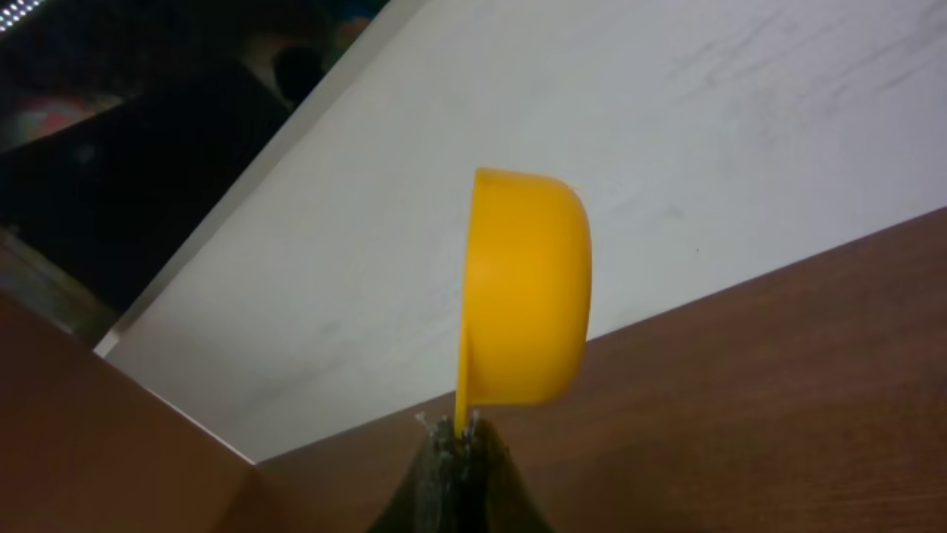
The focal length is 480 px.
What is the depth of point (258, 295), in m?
0.67
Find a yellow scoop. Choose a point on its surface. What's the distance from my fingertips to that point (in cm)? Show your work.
Where the fingertips would meet: at (468, 442), depth: about 9.5 cm
Yellow scoop: at (527, 276), depth: about 9.4 cm
Forward = object depth - fingertip depth = 9.4 - 9.5 = -0.1 cm
Right of the fingertips: about 1.1 cm
Down from the fingertips: about -3.3 cm
Total distance = sqrt(forward^2 + right^2 + down^2) = sqrt((-0.1)^2 + 1.1^2 + (-3.3)^2) = 3.5 cm
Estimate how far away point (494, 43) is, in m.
0.39
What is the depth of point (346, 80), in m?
0.45
